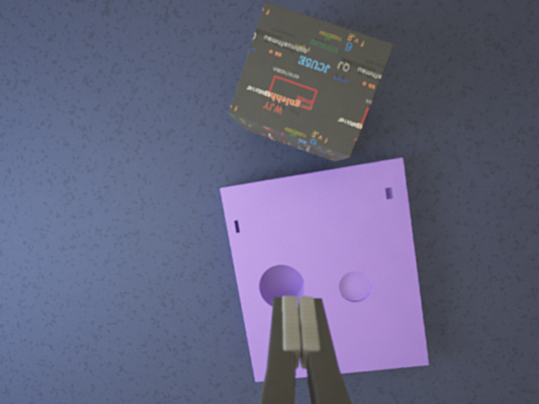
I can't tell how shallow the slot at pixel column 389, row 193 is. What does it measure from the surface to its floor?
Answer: 0.8cm
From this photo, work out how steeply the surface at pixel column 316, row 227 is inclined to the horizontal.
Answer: 0°
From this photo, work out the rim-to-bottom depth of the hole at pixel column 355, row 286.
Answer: 0.4cm
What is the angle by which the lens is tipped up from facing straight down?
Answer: 7°
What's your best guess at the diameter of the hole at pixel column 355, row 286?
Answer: 3.2cm
